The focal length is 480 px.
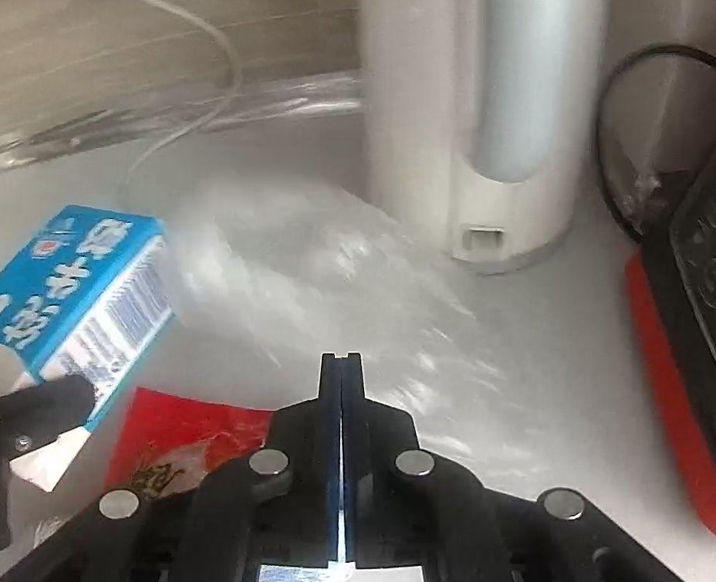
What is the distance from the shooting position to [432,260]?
0.919 ft

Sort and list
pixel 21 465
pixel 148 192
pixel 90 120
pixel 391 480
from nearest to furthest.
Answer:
pixel 391 480 < pixel 21 465 < pixel 148 192 < pixel 90 120

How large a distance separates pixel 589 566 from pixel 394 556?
0.104ft

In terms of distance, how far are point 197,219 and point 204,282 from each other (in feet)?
0.215

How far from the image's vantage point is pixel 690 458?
169 mm

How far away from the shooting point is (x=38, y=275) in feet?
0.490

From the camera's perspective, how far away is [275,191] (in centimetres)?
35.1

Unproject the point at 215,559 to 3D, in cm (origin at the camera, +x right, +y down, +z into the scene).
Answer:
(-1.9, 3.8, 5.7)

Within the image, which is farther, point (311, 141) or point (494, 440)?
point (311, 141)

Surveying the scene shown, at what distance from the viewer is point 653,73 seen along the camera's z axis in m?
0.218

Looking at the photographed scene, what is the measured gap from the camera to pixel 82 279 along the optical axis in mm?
147

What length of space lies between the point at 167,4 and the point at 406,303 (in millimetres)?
327

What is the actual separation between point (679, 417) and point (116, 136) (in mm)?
515

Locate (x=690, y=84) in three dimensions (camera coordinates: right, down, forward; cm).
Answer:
(19.6, -11.4, 20.7)

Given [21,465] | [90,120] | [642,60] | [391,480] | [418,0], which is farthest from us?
[90,120]

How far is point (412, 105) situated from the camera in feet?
0.713

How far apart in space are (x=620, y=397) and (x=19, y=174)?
0.578 m

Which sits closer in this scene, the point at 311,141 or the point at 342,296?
the point at 342,296

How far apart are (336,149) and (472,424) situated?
0.252 meters

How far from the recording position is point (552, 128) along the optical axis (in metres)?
0.144

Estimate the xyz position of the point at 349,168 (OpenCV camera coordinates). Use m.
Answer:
(-0.007, -0.095, 0.363)

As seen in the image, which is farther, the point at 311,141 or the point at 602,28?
the point at 311,141

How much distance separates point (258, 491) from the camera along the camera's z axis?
0.243ft
